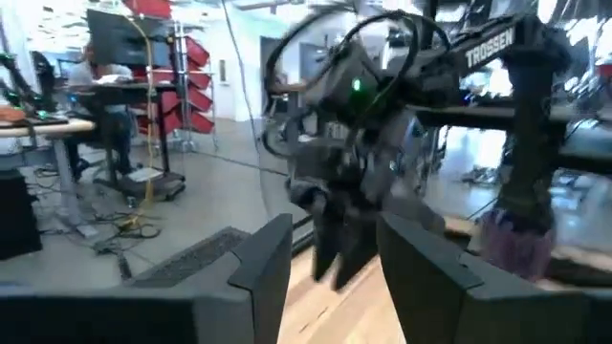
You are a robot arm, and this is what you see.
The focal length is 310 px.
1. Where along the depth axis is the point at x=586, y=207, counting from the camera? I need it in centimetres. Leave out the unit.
276.0
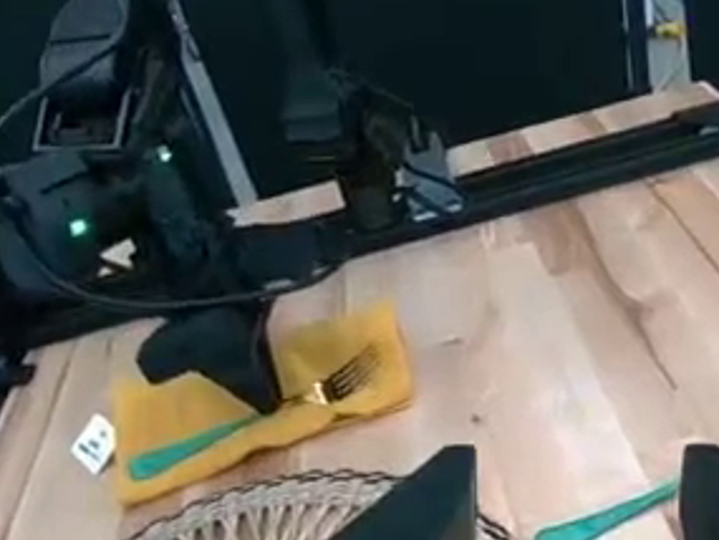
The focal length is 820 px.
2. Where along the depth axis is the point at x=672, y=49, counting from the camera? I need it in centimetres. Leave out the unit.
165.2
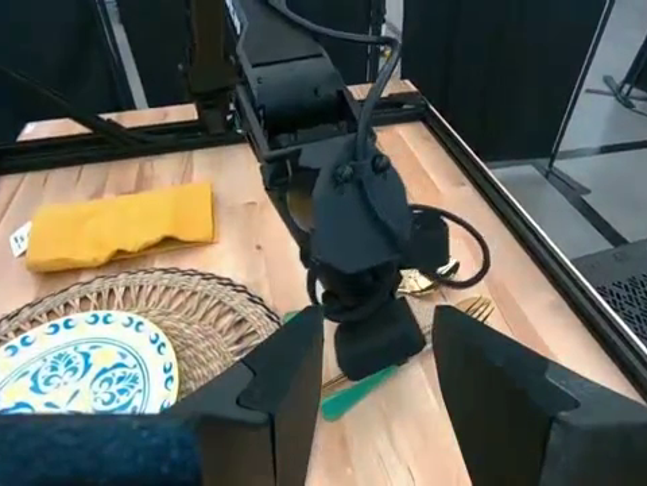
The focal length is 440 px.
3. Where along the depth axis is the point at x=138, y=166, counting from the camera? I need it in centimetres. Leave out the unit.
71.6
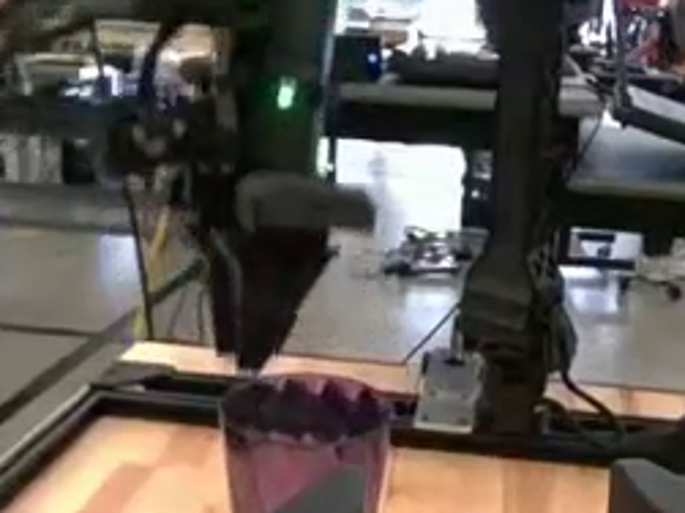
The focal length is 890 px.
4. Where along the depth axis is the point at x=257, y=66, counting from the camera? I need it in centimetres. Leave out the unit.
43.0
